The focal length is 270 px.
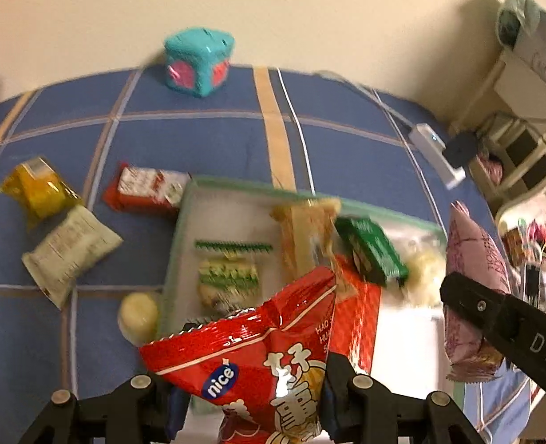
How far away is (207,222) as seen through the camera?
0.812 feet

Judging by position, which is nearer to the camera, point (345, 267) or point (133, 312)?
point (133, 312)

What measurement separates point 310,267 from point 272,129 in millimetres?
204

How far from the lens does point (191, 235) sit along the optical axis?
9.15 inches

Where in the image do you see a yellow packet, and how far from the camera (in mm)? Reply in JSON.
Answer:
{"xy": [39, 191], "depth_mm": 188}

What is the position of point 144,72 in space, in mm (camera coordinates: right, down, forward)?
(-203, -258, 370)

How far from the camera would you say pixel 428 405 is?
5.9cm

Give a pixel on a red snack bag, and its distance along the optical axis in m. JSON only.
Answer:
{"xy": [249, 369], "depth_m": 0.071}

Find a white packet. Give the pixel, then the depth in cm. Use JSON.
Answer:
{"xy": [71, 253], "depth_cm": 18.7}

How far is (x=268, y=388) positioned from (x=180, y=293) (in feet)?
0.51

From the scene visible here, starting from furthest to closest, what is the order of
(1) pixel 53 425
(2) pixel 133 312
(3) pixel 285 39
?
(3) pixel 285 39
(2) pixel 133 312
(1) pixel 53 425

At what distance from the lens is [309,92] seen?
41.6 cm

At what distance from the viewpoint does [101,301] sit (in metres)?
0.19

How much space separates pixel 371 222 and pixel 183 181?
0.611 ft

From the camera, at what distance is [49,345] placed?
0.16 metres

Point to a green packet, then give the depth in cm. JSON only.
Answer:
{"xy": [374, 247], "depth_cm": 23.5}

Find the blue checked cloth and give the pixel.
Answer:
(5, 334)

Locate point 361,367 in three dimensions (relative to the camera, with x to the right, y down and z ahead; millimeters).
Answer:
(79, 121, 201)

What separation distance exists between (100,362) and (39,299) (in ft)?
0.29

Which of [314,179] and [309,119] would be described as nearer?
[314,179]

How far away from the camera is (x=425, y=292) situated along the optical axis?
0.23m

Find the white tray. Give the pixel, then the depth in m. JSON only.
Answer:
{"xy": [404, 347], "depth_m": 0.230}

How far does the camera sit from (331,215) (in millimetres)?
240
